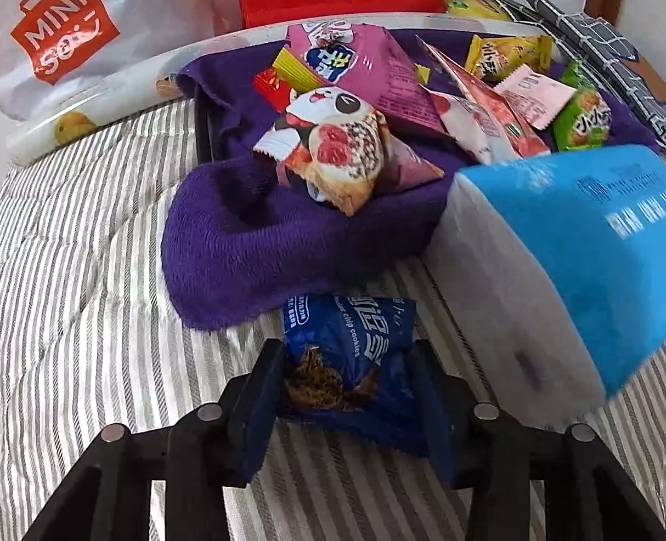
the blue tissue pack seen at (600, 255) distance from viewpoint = 8 centimeters
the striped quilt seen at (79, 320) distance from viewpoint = 14 centimeters
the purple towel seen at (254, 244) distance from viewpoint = 11 centimeters
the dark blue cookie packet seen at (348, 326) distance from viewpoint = 11 centimeters
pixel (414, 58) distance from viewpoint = 26 centimeters
